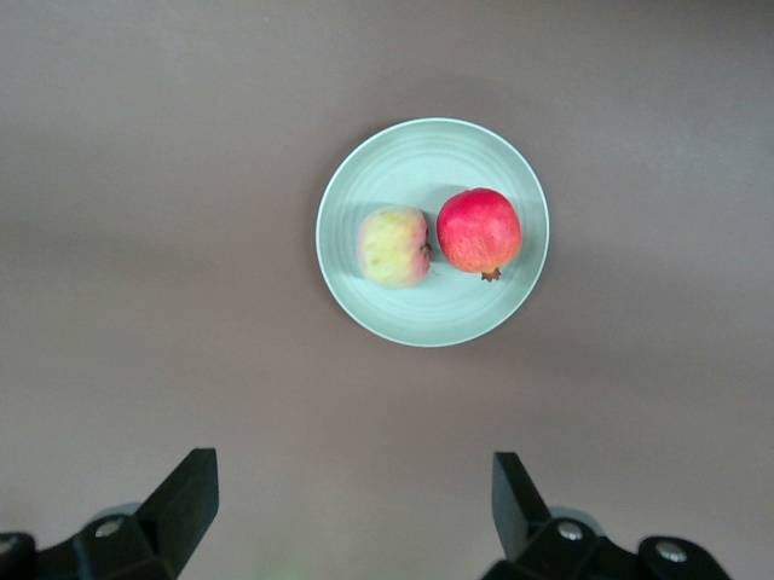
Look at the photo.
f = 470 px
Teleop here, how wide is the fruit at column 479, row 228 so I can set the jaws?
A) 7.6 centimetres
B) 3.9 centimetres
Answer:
A
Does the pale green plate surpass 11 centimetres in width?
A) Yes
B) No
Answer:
A
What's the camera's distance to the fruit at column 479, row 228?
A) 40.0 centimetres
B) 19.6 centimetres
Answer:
A
